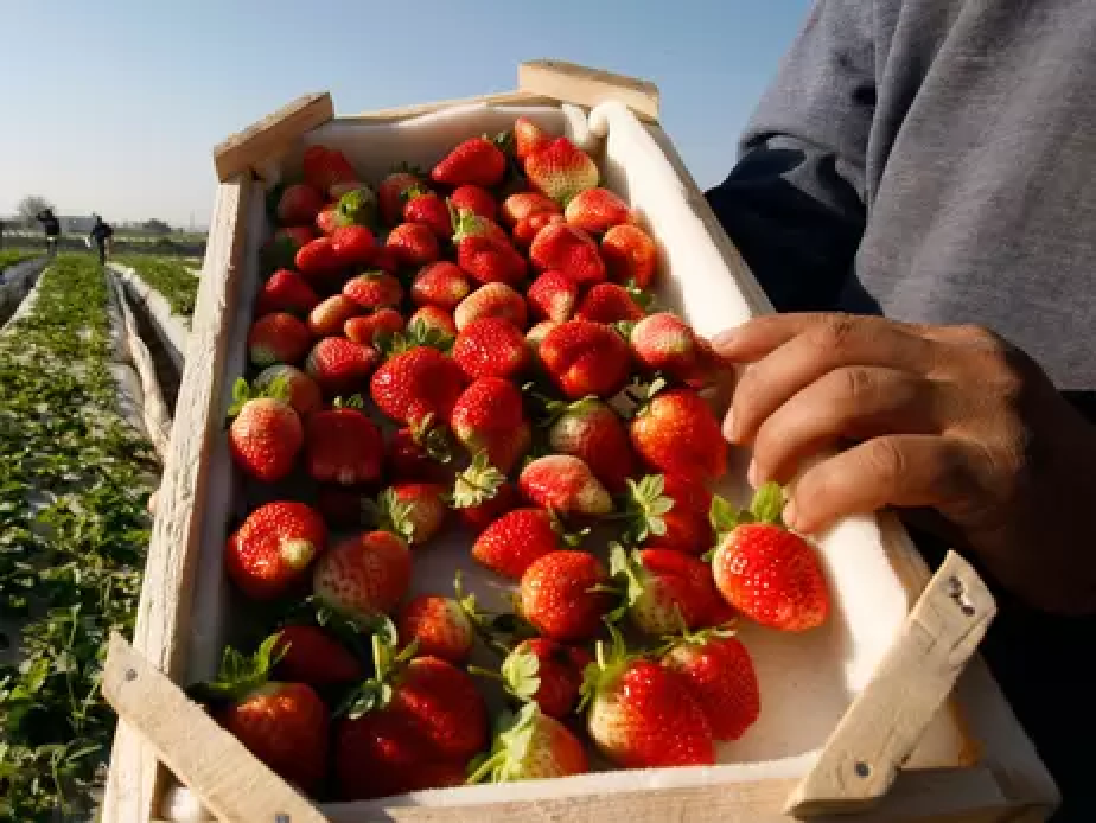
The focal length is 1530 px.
Measured across, the wooden plank at (900, 696) comes to 0.02 m.
Measured across, the red strawberry at (769, 568) comes to 0.03 m.
The longest visible dimension of the strawberry at (271, 717) is 0.05 m.
The maximum extent of the red strawberry at (769, 568) is roughly 0.05 m.
